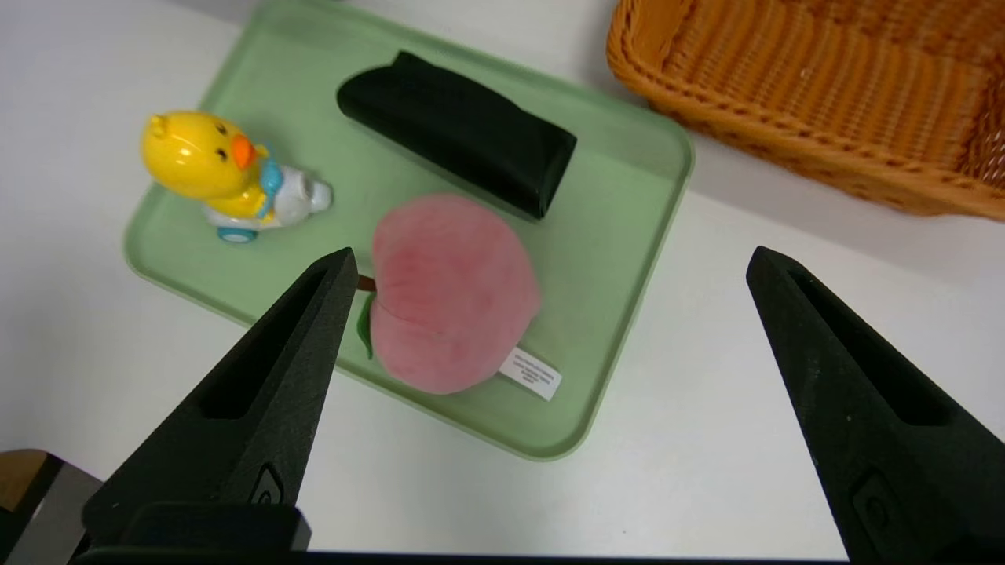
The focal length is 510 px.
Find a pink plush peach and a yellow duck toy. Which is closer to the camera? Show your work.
Pink plush peach: at (455, 307), depth ≈ 29.7 cm
Yellow duck toy: at (256, 195), depth ≈ 34.4 cm
Comparison: 29.7 < 34.4
Closer: pink plush peach
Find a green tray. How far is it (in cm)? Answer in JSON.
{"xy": [312, 41], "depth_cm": 42.9}
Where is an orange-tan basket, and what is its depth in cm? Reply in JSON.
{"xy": [849, 87], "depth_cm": 37.9}
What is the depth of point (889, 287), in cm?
36.0
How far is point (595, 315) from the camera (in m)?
0.367
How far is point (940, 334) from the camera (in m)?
0.352
